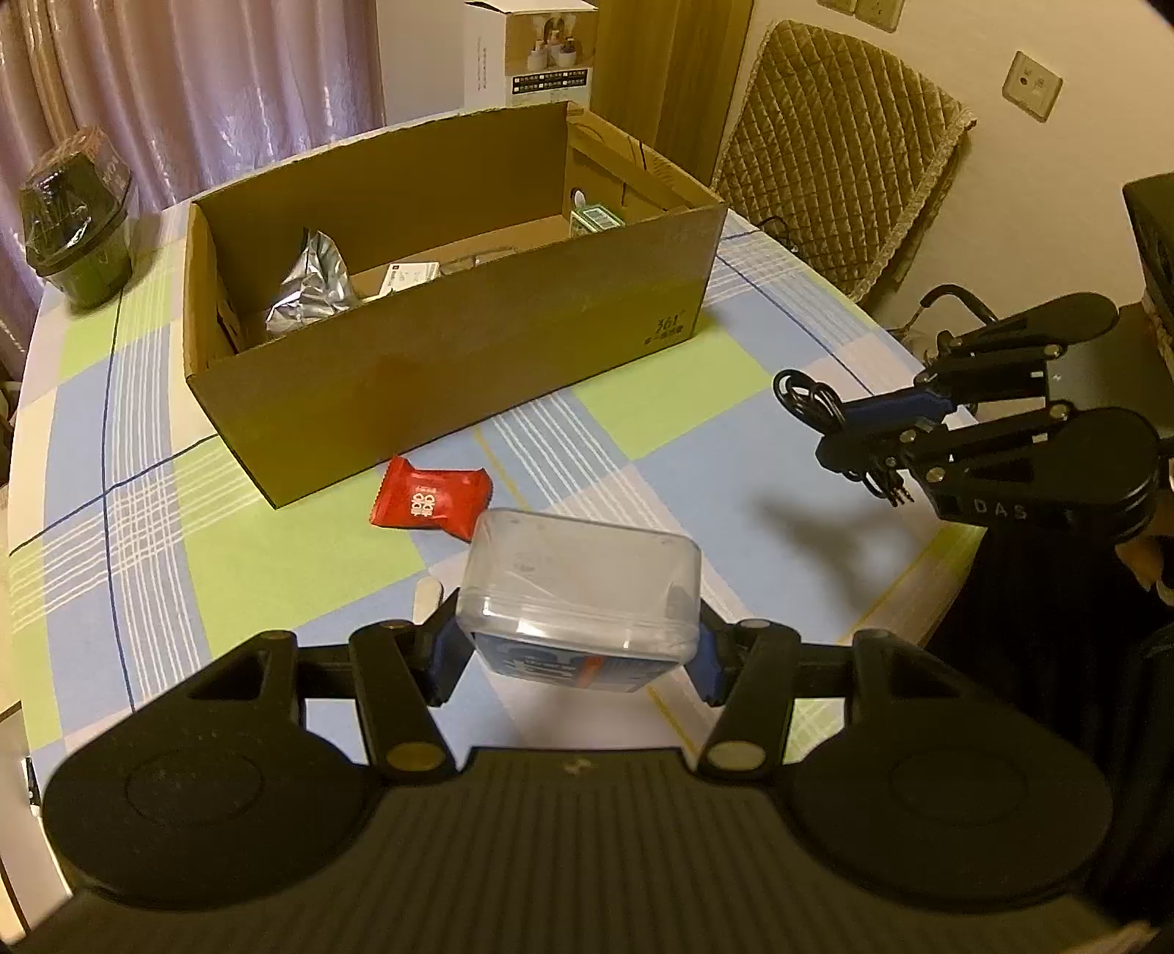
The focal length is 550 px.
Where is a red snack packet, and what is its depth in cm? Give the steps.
Location: (430, 500)
Opposite edges: (427, 529), (437, 469)
Size in the image = sqrt((437 - 427)^2 + (529 - 469)^2) = 61 px
Real size: about 3.6 cm
Depth = focal length * real size / size in the image = 550 * 3.6 / 61 = 32.5 cm
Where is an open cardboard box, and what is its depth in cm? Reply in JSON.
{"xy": [456, 352], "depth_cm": 29.1}
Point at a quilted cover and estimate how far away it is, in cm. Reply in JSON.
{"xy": [843, 147], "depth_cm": 72.0}
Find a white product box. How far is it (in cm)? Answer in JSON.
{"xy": [529, 52], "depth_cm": 49.3}
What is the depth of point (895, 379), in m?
0.41
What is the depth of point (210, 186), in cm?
90.4
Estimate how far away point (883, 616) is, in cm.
29.7
